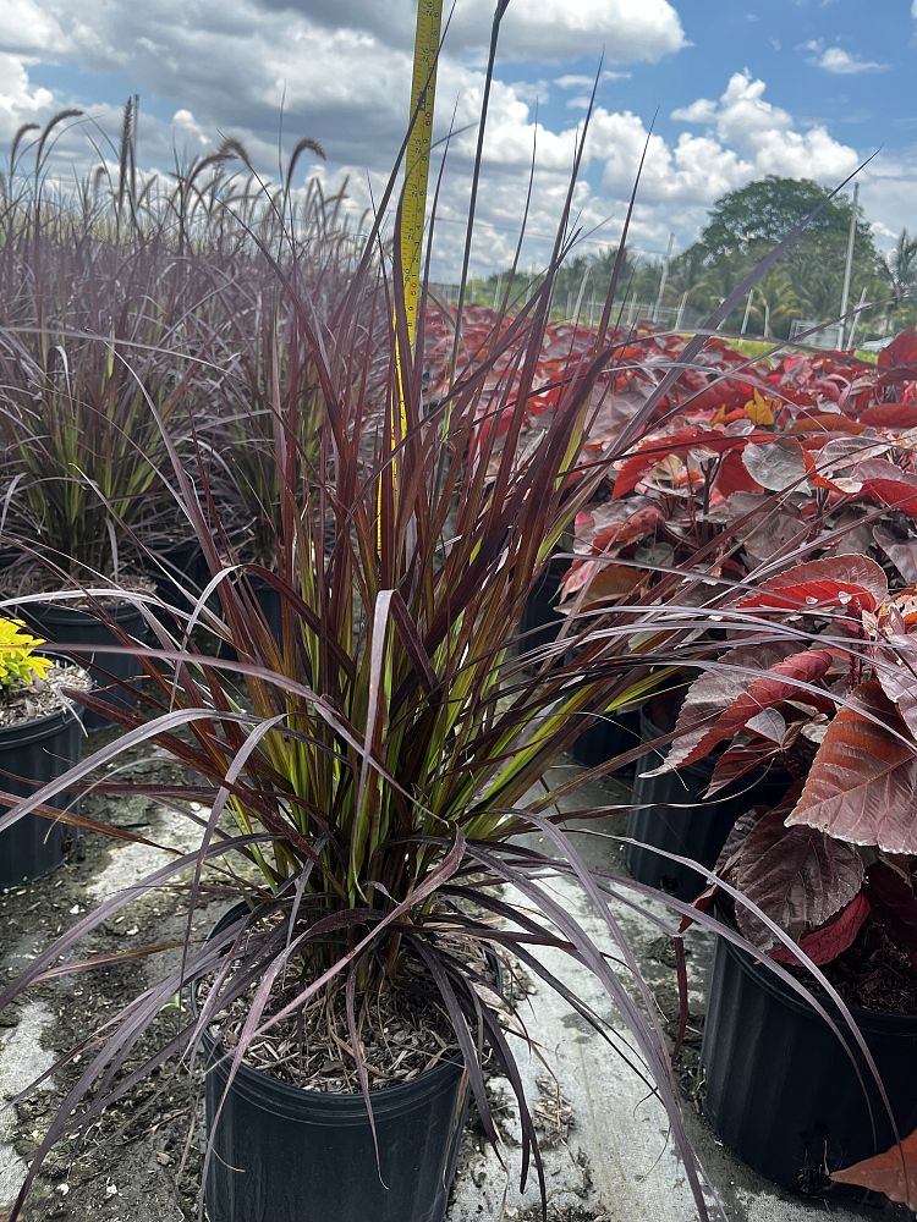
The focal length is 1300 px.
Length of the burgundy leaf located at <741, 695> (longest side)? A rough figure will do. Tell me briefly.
Maybe 21 cm.
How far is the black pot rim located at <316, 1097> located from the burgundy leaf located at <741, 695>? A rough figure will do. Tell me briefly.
Estimated: 54 cm.
